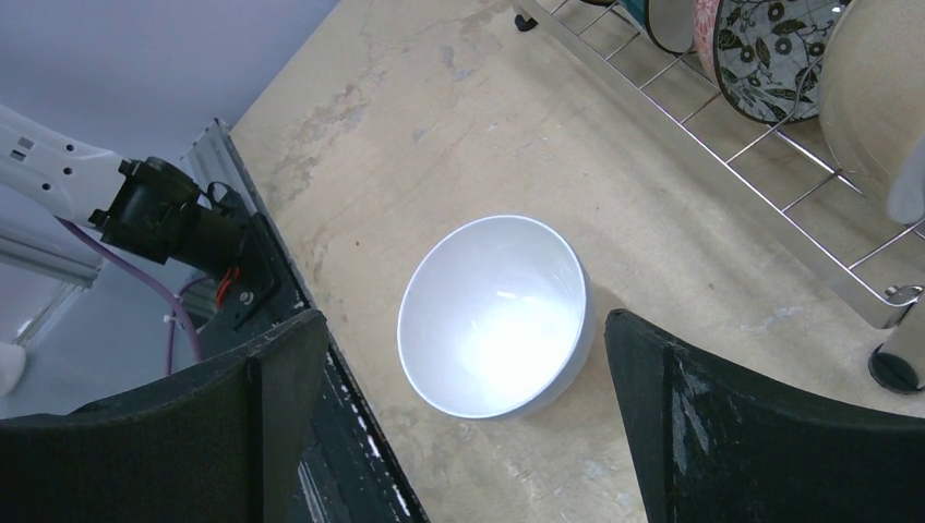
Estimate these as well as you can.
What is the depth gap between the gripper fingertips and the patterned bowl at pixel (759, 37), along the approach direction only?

About 169 millimeters.

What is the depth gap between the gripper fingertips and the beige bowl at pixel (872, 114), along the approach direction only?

About 58 millimeters.

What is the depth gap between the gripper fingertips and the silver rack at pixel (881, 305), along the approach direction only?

About 14 millimeters.

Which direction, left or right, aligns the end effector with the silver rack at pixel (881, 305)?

Right.

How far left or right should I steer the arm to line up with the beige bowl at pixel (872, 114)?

Right by 137 millimeters.

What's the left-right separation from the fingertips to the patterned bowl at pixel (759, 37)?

Right by 154 millimeters.

